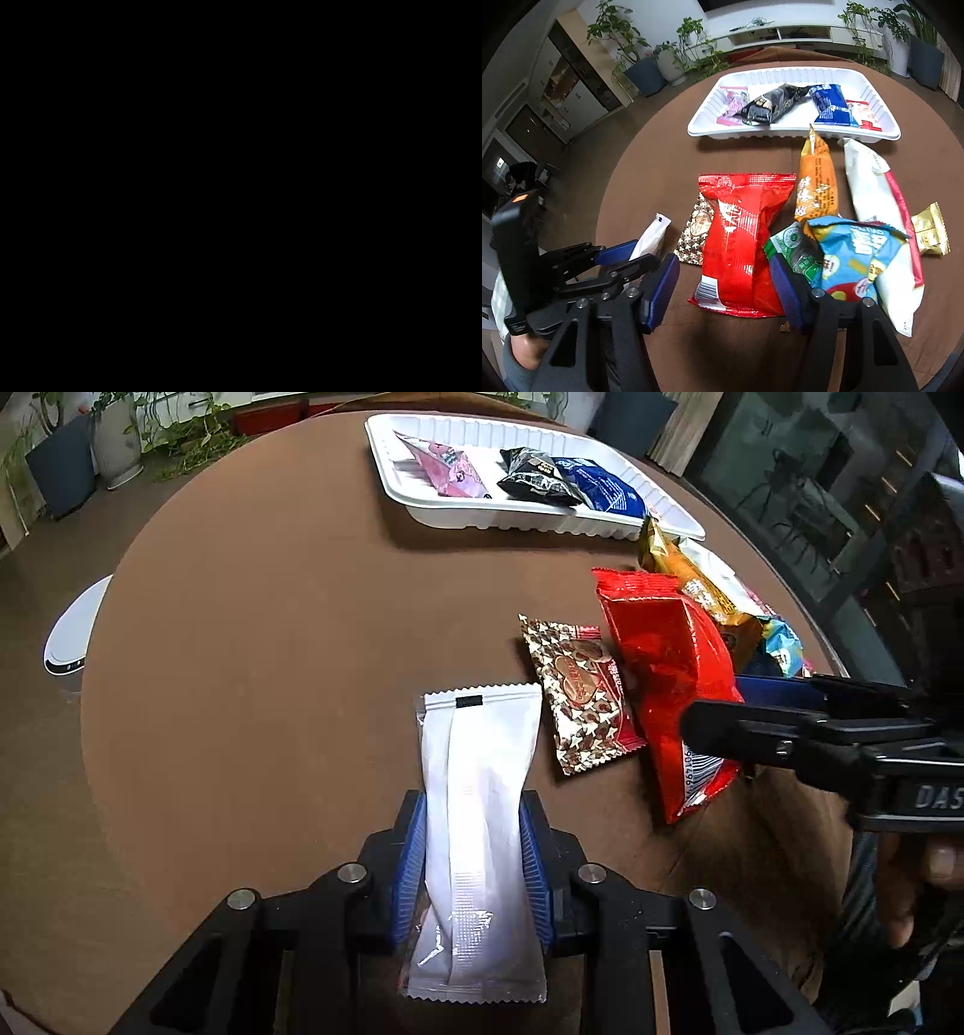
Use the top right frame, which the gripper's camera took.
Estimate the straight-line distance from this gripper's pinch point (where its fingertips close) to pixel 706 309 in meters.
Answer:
0.062

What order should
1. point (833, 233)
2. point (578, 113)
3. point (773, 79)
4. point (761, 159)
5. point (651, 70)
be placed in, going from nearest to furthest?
1. point (833, 233)
2. point (761, 159)
3. point (773, 79)
4. point (651, 70)
5. point (578, 113)

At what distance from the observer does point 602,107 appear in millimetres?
2446

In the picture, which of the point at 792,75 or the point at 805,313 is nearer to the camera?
the point at 805,313

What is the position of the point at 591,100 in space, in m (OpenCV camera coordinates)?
(-2.391, -1.958, 2.272)

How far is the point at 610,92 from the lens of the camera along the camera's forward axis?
214.8 centimetres

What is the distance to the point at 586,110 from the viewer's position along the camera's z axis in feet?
8.160

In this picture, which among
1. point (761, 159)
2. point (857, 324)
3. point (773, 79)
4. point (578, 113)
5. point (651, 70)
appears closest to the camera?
point (857, 324)

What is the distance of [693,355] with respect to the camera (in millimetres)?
135

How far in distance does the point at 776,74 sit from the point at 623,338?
0.389 meters

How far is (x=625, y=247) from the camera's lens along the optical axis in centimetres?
17.2

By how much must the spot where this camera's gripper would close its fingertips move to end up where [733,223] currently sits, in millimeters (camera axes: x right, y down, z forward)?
(7, -25, 12)

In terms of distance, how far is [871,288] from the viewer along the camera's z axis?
0.253 ft

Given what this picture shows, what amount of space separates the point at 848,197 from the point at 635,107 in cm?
275.7

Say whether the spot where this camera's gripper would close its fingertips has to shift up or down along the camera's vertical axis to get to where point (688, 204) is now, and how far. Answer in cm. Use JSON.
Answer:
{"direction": "up", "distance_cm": 4.1}

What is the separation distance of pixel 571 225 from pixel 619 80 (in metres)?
2.167

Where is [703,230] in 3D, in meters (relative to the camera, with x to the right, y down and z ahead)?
(-0.020, 0.022, 0.185)

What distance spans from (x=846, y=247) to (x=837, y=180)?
100 millimetres

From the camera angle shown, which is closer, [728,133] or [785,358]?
[785,358]

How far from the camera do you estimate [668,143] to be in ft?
0.985

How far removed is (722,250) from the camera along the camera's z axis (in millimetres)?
137

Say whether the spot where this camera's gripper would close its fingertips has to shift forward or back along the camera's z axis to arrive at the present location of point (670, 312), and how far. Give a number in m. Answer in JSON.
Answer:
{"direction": "forward", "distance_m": 0.036}

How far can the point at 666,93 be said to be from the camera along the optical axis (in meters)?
1.876

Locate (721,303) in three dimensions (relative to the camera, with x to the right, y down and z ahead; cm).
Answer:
(-0.2, 7.9, 13.8)

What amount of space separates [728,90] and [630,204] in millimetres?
260

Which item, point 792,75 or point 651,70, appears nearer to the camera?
point 792,75

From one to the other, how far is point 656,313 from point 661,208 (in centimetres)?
18.3
